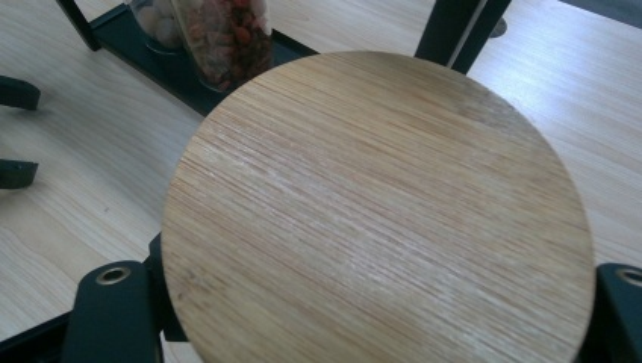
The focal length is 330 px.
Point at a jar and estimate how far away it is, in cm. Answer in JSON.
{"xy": [226, 29], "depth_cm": 21.1}
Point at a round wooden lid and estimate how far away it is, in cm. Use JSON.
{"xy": [377, 238], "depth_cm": 6.2}
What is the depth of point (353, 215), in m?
0.065
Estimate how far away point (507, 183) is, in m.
0.065
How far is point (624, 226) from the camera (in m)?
0.234
